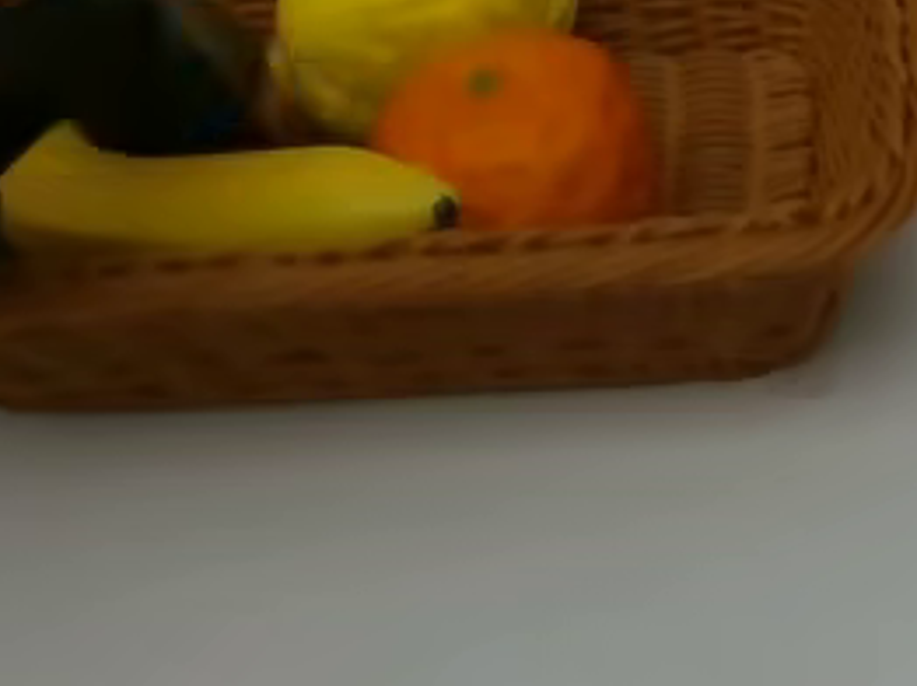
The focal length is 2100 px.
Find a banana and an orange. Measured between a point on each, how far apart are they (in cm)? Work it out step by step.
Banana: pixel (222, 194), depth ≈ 53.4 cm
Orange: pixel (523, 120), depth ≈ 53.0 cm
Difference across the image ≈ 7.8 cm
Depth difference = 53.4 − 53.0 = 0.4 cm
Straight-line distance = √(difference across the image² + depth difference²) = √(7.8² + 0.4²) = 7.8 cm
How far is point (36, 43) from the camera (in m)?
0.503
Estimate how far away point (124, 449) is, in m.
0.571
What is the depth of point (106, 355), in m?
0.544
